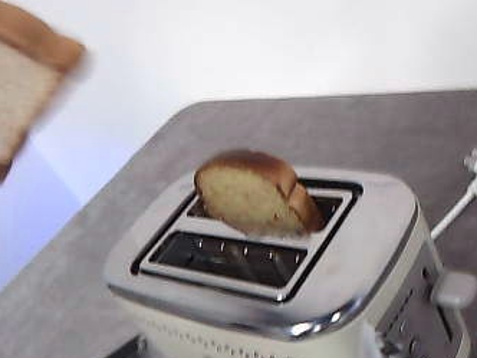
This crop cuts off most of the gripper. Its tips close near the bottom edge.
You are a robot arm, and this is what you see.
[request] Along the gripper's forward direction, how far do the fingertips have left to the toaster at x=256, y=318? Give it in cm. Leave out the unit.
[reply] 25.3
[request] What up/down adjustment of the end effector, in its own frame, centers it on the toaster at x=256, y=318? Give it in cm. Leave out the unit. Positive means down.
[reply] 13.4
